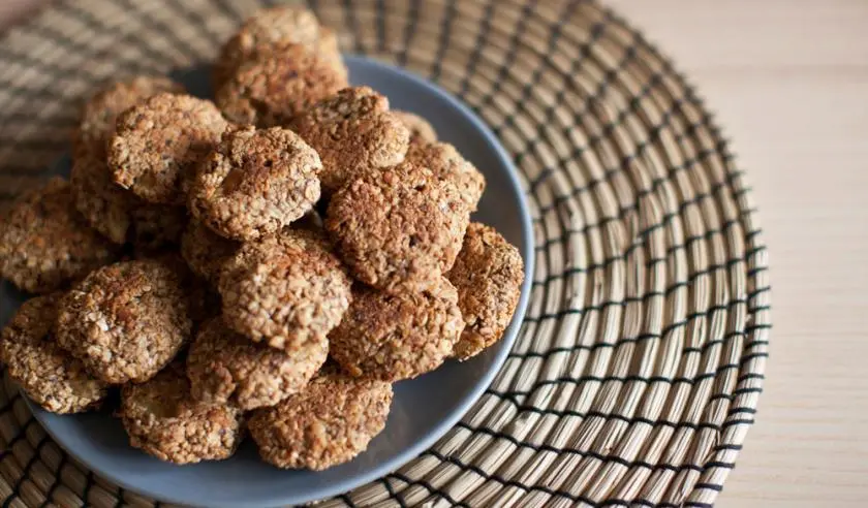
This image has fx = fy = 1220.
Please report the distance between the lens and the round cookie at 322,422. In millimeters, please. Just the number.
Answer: 425
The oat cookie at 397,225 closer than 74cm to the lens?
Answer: yes
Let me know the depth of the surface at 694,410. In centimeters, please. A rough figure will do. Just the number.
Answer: 48
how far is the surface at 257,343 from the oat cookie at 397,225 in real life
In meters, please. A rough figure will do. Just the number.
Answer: 0.06
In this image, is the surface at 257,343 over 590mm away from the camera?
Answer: no
